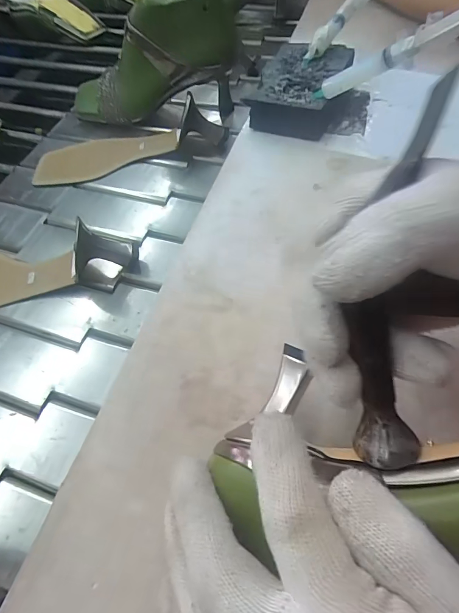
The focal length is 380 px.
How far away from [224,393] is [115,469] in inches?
3.17

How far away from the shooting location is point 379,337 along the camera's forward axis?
0.549 feet

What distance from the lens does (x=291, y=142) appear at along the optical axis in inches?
15.41

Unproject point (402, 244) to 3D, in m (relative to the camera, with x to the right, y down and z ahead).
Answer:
(0.061, -0.022, 0.134)

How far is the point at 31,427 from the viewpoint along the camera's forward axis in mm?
309

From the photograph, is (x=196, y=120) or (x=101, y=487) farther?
(x=196, y=120)

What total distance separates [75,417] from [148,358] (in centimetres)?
9.7

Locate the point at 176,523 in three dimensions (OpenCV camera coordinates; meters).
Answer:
(-0.025, 0.101, 0.178)

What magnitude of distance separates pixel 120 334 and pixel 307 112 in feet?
0.897

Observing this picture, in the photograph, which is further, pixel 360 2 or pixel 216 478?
pixel 360 2

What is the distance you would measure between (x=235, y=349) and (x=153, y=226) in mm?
208

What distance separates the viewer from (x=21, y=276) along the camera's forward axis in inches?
15.23

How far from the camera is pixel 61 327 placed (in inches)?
14.07

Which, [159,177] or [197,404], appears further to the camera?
[159,177]

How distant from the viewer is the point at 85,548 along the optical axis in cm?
21.1

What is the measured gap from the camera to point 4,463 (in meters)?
0.293

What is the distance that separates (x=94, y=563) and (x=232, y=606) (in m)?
0.102

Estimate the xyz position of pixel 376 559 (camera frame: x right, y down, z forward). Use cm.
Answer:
(5.2, 9.0, 13.6)

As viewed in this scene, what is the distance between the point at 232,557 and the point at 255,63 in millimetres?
614

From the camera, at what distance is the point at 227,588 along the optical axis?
145 millimetres

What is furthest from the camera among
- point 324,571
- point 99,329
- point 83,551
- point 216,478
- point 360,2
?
point 360,2

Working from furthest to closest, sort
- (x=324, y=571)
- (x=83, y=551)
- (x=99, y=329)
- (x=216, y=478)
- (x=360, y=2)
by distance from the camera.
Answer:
(x=360, y=2) > (x=99, y=329) > (x=83, y=551) > (x=216, y=478) > (x=324, y=571)

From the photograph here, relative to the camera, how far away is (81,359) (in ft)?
1.113
